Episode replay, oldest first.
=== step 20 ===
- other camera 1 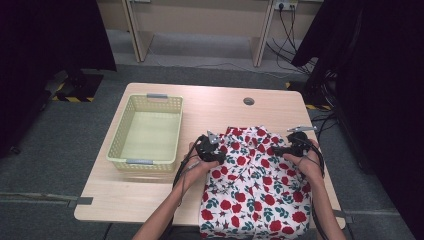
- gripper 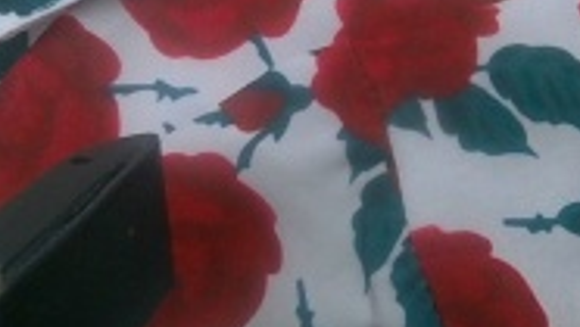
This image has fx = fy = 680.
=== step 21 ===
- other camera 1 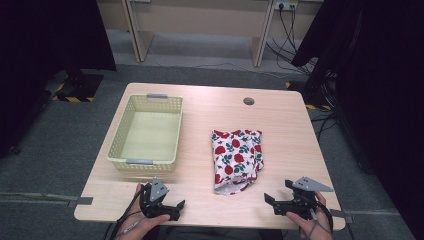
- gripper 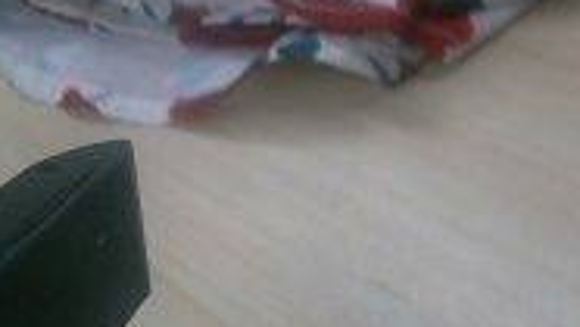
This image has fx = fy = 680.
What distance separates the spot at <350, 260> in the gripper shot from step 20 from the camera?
Approximately 9.9 centimetres.
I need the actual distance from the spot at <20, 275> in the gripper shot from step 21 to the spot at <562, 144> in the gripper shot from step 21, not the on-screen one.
approx 11.1 centimetres
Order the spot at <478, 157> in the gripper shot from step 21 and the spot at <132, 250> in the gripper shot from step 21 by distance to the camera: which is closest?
Closer: the spot at <132, 250> in the gripper shot from step 21
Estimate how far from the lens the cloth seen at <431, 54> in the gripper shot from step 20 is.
I'd say 10.3 centimetres.
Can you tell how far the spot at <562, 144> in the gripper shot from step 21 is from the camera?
It's about 14.0 centimetres away.
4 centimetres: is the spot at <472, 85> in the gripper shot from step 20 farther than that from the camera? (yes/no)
Yes
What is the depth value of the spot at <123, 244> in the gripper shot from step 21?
That's 8.7 centimetres.
